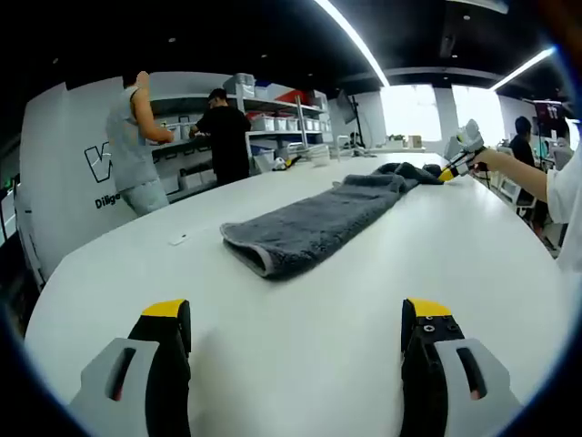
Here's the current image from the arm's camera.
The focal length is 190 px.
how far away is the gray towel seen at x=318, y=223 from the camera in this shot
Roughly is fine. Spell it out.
ten inches
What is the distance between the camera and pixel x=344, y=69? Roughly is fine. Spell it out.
one hundred forty-four inches
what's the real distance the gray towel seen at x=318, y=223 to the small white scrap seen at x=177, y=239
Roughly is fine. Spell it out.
eleven inches
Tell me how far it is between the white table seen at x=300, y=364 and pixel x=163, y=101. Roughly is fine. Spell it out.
ninety-five inches
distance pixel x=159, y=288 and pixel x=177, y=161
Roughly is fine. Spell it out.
one hundred three inches
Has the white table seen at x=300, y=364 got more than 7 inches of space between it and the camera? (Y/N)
N
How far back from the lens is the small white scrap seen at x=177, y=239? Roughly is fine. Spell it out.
thirteen inches
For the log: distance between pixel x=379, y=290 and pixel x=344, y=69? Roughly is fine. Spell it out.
two hundred eight inches
